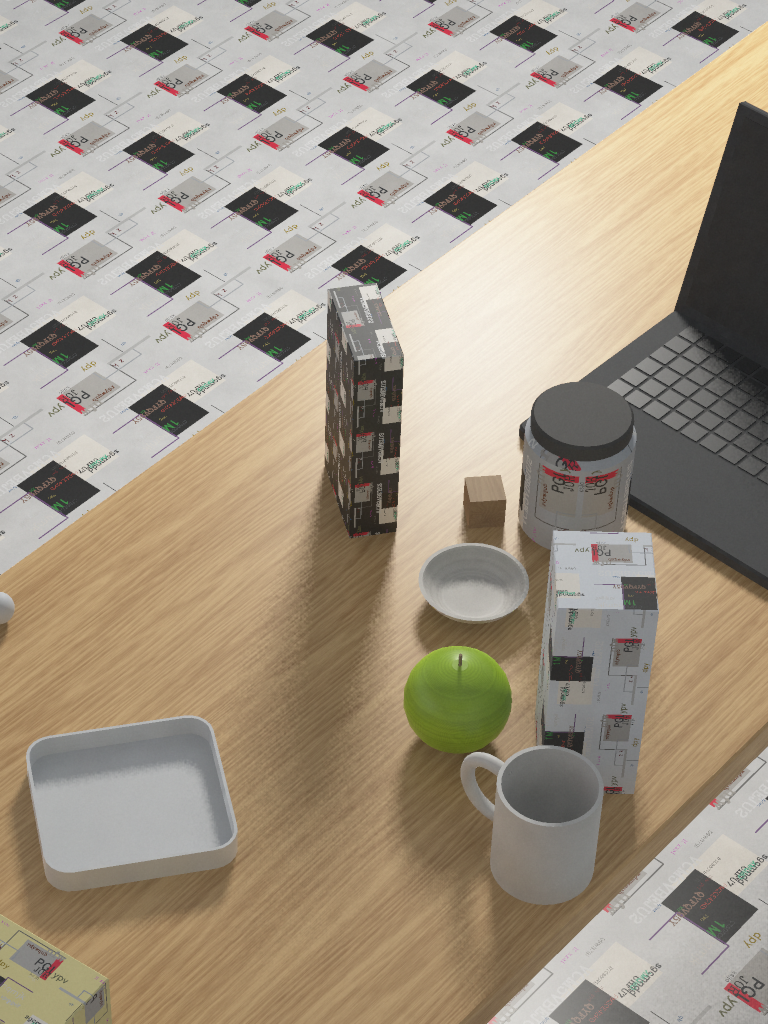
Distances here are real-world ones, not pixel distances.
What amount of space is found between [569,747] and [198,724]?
0.263m

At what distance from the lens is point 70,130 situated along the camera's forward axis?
3756 mm

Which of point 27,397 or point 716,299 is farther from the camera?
point 27,397

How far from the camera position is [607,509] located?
6.728ft

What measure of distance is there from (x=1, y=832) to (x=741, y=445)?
67.2cm

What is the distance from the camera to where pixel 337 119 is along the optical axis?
3.793 metres

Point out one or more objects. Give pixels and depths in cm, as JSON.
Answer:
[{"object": "mug", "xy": [546, 797], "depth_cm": 186.5}, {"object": "jar", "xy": [576, 462], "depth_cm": 201.7}]

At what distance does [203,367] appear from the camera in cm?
340.1

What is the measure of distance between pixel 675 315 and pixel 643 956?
777 millimetres

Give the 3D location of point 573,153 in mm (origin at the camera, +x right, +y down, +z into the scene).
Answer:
(259, -490, 3750)

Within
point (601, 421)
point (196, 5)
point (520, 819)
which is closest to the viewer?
point (520, 819)

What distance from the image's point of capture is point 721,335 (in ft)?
7.413

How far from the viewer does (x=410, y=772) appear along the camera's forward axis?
6.296 ft

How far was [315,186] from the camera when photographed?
12.070 ft

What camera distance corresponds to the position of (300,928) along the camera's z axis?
5.961 ft

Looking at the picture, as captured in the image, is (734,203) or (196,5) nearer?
(734,203)

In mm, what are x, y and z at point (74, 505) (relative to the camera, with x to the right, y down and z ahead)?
(-363, -8, 3213)

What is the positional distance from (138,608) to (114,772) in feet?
0.537
